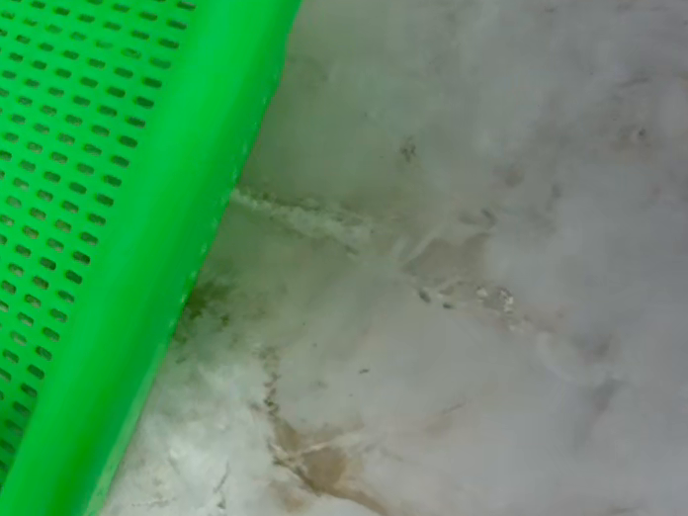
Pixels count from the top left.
Camera-wise, the spot at pixel (119,282) or the spot at pixel (41,308), which is closer? Of the spot at pixel (119,282) and the spot at pixel (41,308), the one in front from the camera's view is the spot at pixel (119,282).
Please report the distance between the lens and the spot at pixel (102,194). The range from the camera to the spot at pixel (102,194) is 20.8 cm.
Please report the distance between the lens and the spot at pixel (293,258). The photo places the spot at pixel (293,258) at a depth of 20.3 cm.
Tell me how far into the scene the spot at pixel (307,489) sits, measured from the camera. In this image, the depth of the spot at pixel (307,489) is roughly 19.0 cm.
What's the camera's distance to the spot at pixel (177,360)? Measured from the camera, the spot at pixel (177,360) is 20.3 cm away.
What's the range from the camera to the spot at pixel (579,59)? In this image, the depth of the spot at pixel (579,59) is roughly 20.1 cm.
